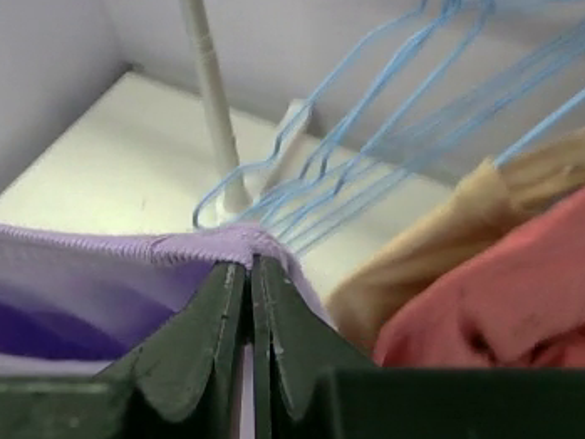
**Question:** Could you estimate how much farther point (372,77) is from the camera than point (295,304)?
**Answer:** 672 mm.

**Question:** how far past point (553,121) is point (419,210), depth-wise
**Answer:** 117 mm.

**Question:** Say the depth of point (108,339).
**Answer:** 199 mm.

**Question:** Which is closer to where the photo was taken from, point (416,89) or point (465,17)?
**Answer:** Point (465,17).

